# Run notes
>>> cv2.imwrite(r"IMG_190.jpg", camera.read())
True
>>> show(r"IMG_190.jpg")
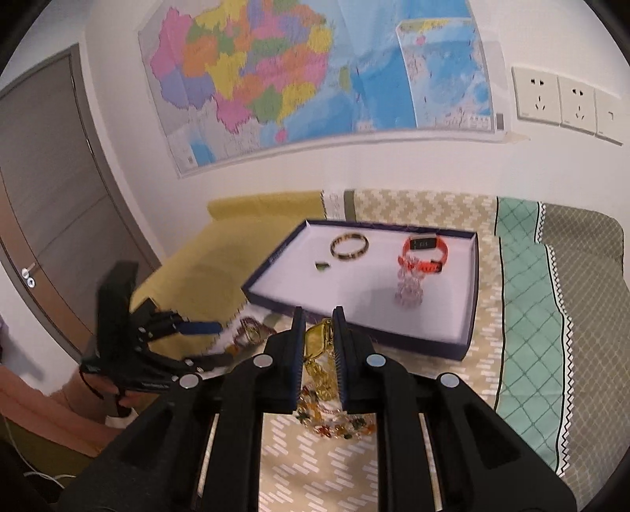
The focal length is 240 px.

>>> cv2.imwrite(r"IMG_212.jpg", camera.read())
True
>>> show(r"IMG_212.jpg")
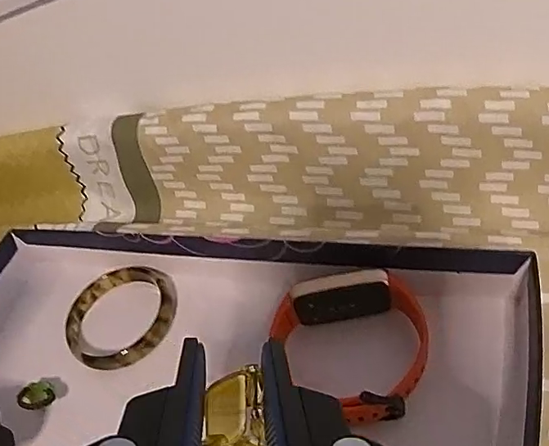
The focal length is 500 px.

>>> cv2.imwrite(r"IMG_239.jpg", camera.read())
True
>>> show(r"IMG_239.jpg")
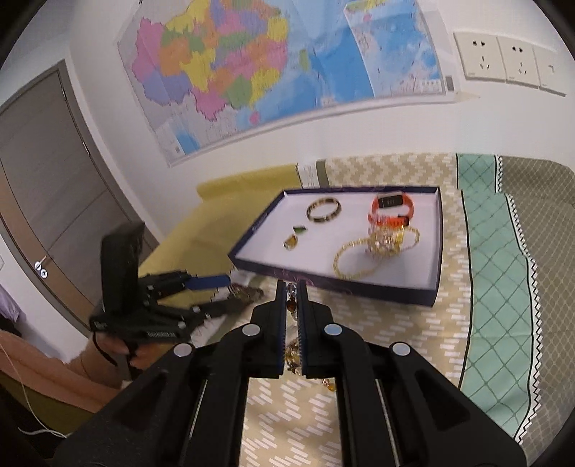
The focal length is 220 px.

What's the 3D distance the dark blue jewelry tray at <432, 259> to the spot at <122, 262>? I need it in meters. Approx. 0.329 m.
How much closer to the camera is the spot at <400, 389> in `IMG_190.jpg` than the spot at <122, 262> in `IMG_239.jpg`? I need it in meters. 0.094 m.
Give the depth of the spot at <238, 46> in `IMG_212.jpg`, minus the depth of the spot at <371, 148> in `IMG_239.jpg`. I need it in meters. -0.120 m.
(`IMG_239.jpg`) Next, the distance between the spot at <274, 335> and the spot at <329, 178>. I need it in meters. Approx. 0.419 m.
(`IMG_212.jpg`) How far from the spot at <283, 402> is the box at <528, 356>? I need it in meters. Approx. 0.118 m.
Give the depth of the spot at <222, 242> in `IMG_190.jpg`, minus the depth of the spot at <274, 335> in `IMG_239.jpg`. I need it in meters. 0.458 m.
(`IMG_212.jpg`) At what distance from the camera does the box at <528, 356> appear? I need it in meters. Approx. 0.166 m.
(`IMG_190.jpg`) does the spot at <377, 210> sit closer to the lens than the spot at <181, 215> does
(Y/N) Y.
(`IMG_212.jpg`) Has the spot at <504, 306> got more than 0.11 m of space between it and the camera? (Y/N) Y.
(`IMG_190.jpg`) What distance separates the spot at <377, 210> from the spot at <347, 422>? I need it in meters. Approx. 0.363 m.
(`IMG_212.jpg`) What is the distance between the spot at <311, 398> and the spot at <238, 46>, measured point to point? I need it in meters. Approx. 0.226 m.
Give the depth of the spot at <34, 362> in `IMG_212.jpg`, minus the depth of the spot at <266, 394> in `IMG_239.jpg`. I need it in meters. 0.064 m.
